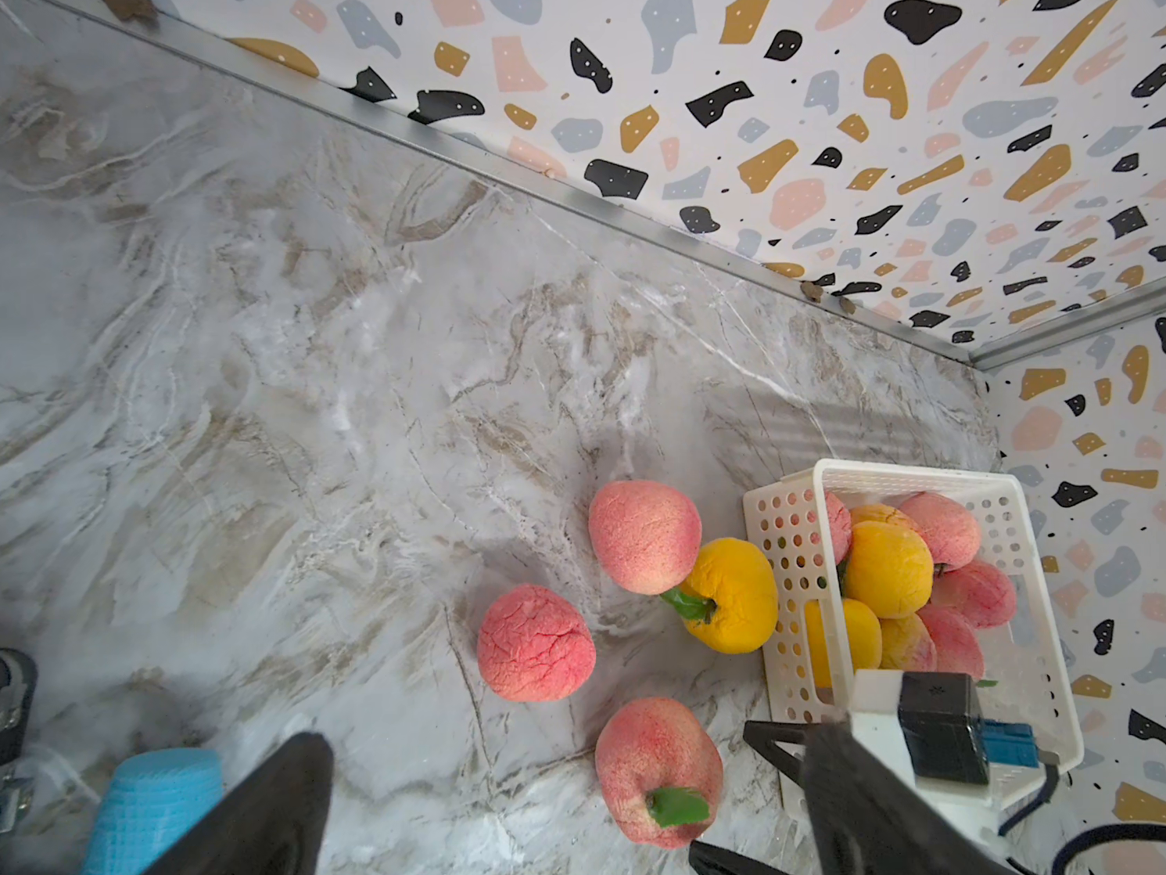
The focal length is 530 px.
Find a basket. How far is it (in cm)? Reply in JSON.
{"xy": [1027, 696], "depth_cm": 52.1}
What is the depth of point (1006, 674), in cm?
53.7
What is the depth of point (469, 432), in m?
0.339
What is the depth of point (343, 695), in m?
0.274
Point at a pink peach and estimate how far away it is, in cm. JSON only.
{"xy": [538, 657], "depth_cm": 27.4}
